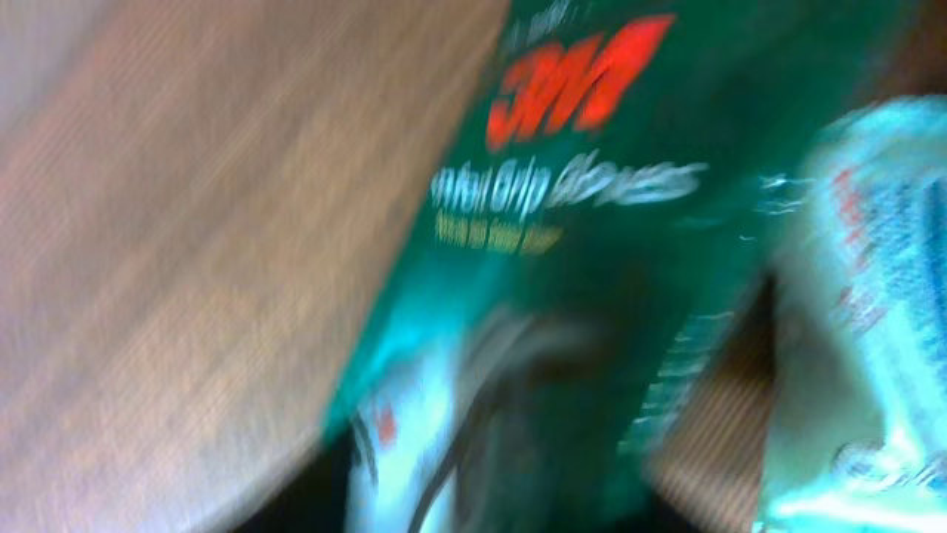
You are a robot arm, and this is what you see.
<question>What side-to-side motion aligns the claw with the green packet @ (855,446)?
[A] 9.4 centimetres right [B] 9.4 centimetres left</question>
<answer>A</answer>
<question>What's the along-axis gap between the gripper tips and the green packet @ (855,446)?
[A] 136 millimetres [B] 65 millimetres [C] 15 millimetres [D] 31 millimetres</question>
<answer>C</answer>
